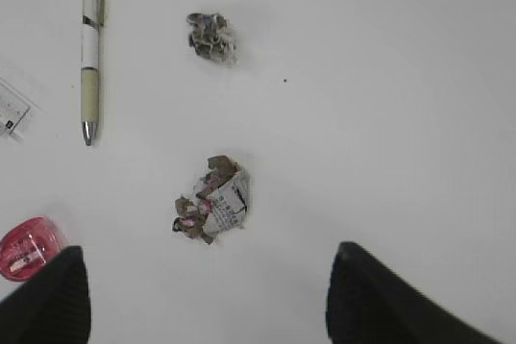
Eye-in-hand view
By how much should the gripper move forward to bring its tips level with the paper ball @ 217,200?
~14.9 centimeters
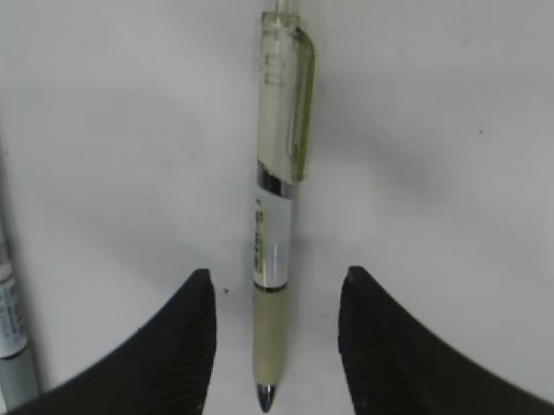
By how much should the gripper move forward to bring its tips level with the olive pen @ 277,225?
~1.7 centimeters
